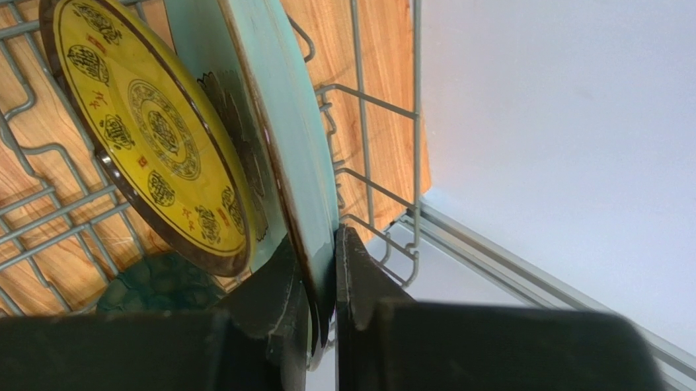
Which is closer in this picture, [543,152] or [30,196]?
[30,196]

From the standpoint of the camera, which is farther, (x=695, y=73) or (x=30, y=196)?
(x=695, y=73)

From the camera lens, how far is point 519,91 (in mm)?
344

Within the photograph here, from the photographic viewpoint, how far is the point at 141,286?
275 mm

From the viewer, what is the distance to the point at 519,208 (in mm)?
431

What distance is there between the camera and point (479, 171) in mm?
441

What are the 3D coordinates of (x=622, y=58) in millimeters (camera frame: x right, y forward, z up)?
(170, 273, 86)

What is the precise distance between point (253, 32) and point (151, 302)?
0.751 ft

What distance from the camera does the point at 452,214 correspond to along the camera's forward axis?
53.0cm

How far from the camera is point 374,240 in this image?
19.17 inches

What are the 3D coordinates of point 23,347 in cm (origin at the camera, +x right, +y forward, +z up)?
(-2.5, 3.1, -1.2)

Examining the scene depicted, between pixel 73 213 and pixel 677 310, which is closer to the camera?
pixel 73 213

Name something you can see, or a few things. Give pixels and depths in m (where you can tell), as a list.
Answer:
- yellow plate [151, 127]
- pale green plate [270, 98]: 0.090 m

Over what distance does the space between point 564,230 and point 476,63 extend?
6.95 inches

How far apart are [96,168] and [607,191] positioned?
36.7 cm

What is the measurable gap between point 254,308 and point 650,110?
0.992 ft

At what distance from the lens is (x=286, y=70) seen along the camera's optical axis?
9.6cm

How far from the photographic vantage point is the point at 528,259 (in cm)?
47.5
